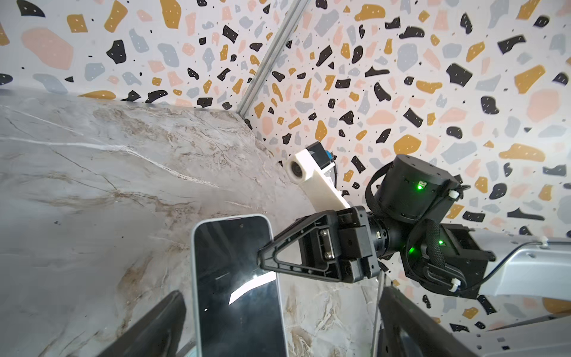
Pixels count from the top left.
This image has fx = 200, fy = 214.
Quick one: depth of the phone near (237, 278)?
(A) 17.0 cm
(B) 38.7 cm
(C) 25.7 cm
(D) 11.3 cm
A

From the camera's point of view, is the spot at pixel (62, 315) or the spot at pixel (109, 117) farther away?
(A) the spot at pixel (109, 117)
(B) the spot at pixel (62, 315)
A

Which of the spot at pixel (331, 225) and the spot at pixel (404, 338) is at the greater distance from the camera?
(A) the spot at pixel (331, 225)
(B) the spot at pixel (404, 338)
A

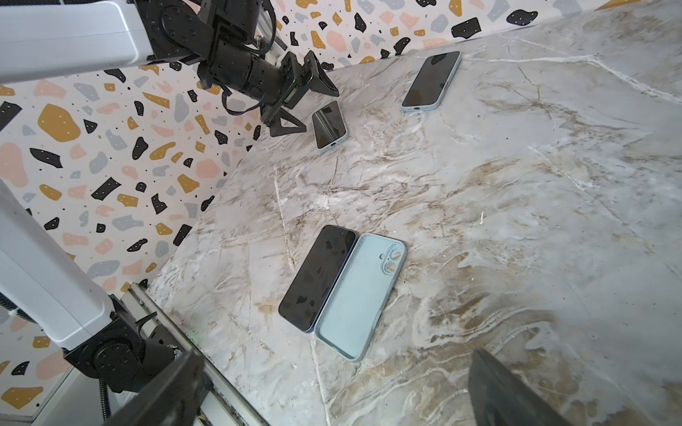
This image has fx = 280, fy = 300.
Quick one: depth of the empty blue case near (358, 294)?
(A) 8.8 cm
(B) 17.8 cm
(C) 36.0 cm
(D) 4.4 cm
C

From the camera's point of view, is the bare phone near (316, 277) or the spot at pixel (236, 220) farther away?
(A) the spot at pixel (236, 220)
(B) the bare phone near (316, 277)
A

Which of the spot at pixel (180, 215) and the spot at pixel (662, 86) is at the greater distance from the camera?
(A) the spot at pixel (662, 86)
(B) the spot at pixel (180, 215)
B

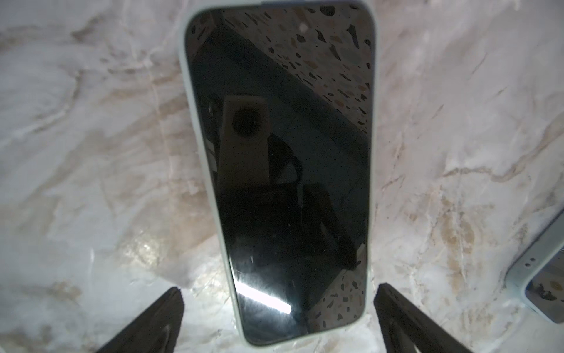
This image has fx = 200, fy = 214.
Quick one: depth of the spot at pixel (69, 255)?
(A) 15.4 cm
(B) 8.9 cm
B

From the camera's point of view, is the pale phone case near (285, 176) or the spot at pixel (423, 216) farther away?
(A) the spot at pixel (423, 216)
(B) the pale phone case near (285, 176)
A

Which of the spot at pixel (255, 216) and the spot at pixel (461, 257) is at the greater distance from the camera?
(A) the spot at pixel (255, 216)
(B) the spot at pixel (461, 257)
B

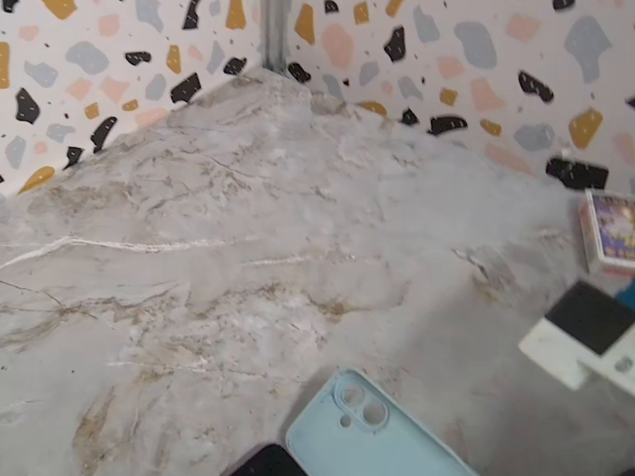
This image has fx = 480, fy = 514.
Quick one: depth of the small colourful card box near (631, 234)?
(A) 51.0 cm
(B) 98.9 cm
A

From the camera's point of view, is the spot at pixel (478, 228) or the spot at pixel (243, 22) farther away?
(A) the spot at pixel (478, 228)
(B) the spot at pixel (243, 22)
B

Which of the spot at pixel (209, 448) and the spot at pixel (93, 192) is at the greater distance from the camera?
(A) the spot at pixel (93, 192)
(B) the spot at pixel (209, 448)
A

